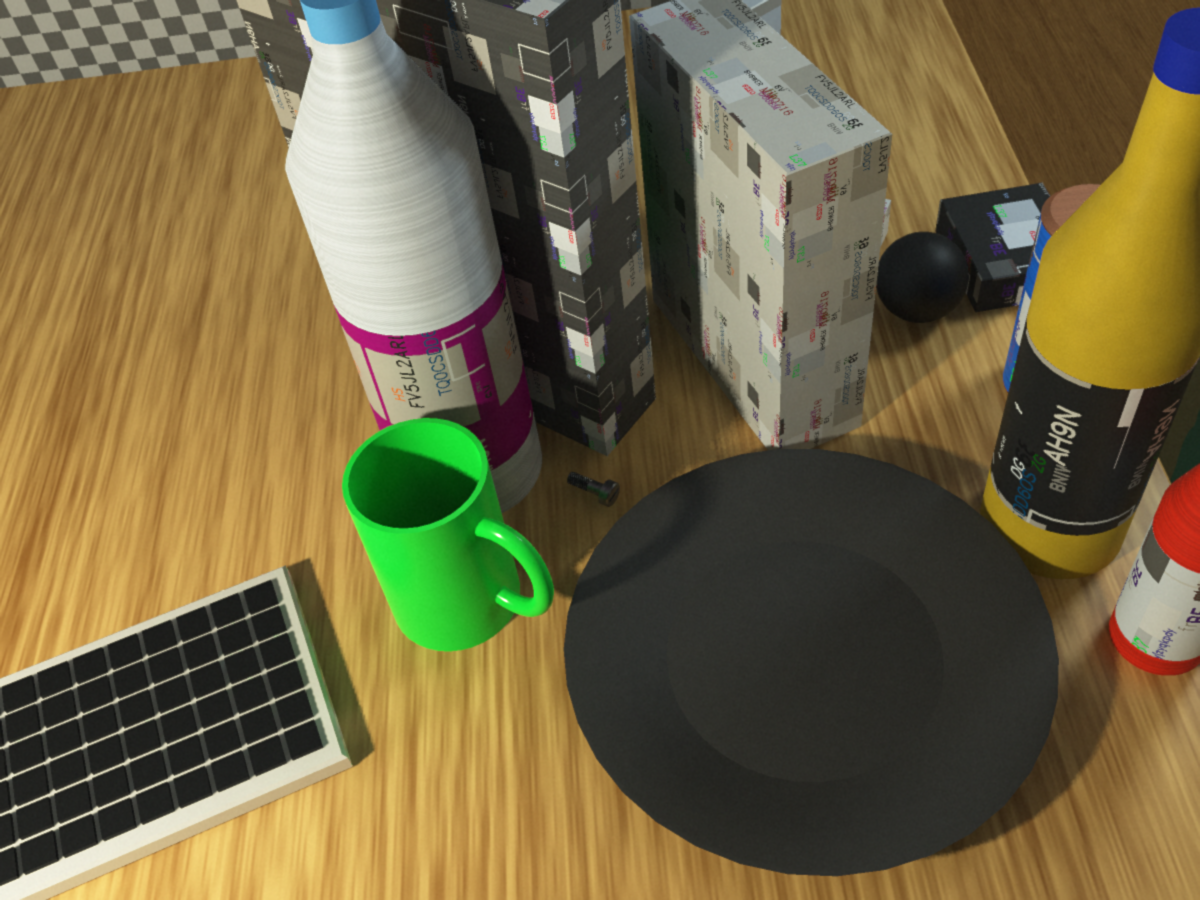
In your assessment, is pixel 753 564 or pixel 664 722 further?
pixel 753 564

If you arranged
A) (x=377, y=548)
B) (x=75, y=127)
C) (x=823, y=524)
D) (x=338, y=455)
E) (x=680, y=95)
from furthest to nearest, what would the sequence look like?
(x=75, y=127) → (x=338, y=455) → (x=823, y=524) → (x=680, y=95) → (x=377, y=548)

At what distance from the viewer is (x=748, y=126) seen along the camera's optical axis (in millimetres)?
575

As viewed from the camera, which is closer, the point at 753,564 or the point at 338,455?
the point at 753,564

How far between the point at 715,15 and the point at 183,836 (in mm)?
498

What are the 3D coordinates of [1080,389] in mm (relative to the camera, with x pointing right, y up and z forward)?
(214, 27, 538)

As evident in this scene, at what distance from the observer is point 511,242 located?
631 mm

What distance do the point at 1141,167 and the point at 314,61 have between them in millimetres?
340

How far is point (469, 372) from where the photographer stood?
617 mm

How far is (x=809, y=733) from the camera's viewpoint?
59.7cm

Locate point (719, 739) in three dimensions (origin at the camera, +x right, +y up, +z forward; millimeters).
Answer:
(59, -144, 600)

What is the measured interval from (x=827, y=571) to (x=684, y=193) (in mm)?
224

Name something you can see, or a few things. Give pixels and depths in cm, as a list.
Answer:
- mug (448,557): 58.9 cm
- bolt (596,488): 69.9 cm

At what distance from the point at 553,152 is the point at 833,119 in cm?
13.4

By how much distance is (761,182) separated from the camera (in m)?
0.578

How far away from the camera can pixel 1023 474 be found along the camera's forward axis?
1.974 feet

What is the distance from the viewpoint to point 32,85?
105.8cm

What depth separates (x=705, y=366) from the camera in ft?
2.504
